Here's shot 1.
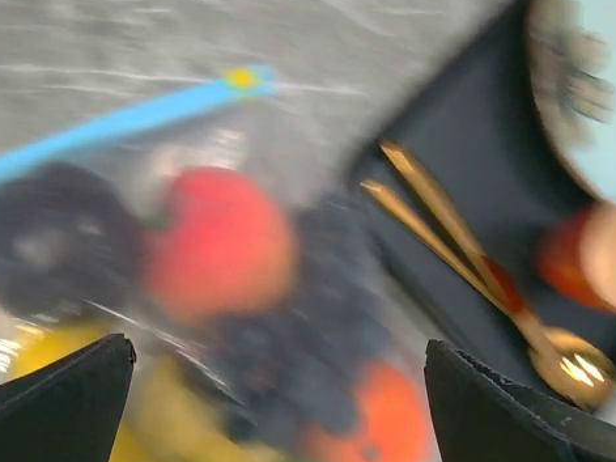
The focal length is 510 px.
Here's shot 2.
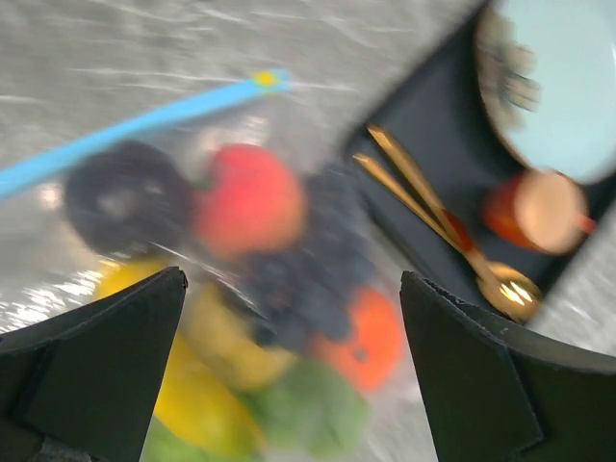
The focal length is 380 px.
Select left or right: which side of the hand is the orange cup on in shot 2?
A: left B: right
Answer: B
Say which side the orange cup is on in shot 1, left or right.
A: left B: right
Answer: B
